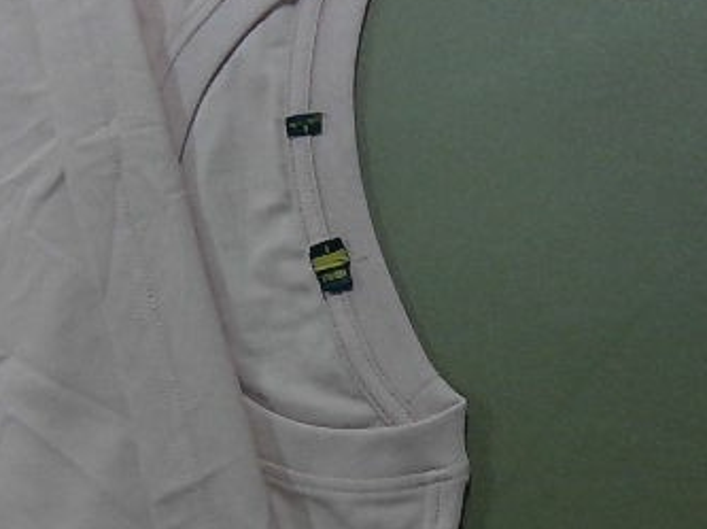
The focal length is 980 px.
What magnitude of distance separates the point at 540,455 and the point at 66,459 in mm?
163

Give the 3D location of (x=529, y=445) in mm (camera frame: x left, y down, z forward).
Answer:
(-55, 56, 303)

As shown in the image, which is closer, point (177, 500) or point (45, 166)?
point (177, 500)

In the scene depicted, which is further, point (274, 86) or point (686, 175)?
point (274, 86)

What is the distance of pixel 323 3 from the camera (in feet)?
1.140

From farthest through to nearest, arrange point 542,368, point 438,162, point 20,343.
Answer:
point 20,343, point 438,162, point 542,368

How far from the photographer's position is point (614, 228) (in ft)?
1.014

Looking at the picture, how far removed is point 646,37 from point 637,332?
9.4 centimetres

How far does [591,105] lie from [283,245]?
0.361 ft

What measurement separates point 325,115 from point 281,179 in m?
0.026

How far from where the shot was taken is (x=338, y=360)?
322mm

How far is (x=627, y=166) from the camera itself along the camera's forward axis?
0.312 metres

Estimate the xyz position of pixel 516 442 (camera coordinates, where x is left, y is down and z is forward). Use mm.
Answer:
(-51, 56, 304)

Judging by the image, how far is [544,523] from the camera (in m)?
0.297

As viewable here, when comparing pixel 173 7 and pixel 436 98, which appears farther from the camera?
pixel 173 7

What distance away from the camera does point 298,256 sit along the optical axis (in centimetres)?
33.3

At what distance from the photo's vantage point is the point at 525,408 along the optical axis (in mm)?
305

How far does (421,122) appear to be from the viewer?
332 mm

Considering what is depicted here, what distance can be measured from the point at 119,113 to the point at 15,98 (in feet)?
0.146

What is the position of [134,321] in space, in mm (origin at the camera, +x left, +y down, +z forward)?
(76, 20, 340)

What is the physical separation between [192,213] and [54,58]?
0.271 feet

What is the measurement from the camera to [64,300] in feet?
1.150

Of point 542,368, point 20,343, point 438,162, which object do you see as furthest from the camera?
point 20,343
